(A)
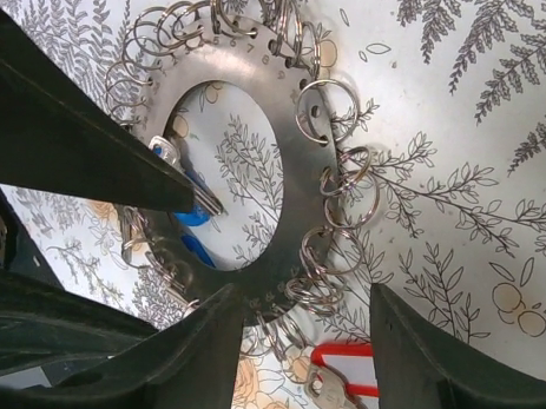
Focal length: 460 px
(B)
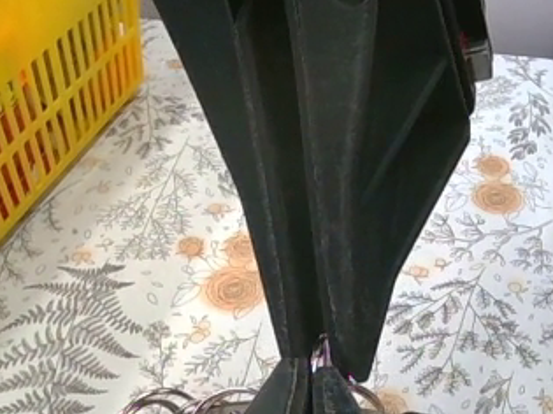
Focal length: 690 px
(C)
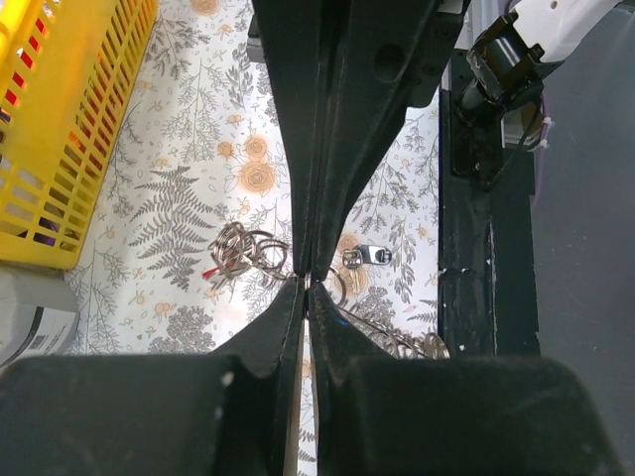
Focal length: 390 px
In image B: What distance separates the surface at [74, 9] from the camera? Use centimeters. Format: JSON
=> {"value_cm": 54.6}
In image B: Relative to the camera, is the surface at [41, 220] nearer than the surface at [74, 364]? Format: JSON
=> {"value": false}
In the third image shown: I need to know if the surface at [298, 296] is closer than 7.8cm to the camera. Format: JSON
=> {"value": false}
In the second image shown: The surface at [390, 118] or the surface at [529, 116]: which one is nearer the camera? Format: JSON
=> {"value": "surface at [390, 118]"}
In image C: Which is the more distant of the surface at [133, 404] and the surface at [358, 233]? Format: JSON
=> {"value": "surface at [358, 233]"}
